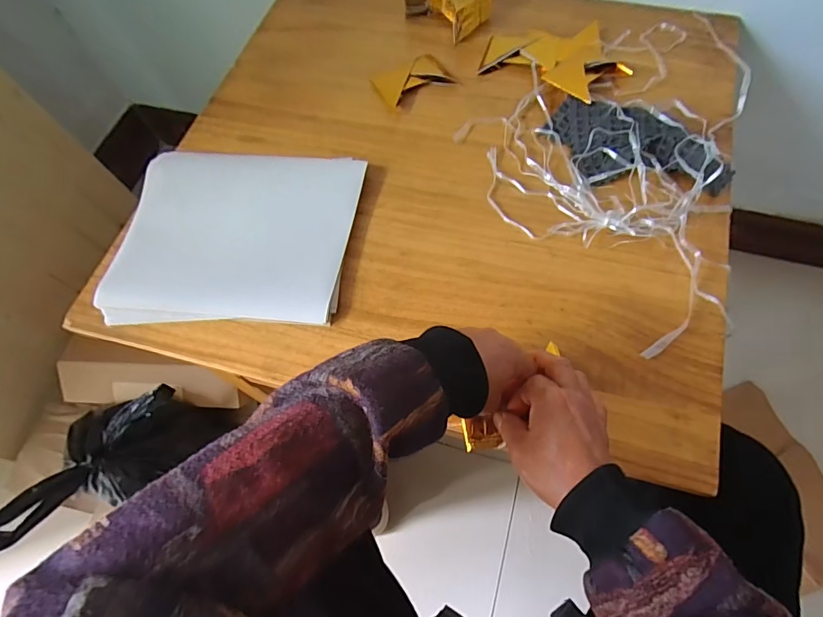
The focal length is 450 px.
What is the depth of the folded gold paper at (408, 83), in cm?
59.8
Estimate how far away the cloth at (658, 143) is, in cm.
51.7
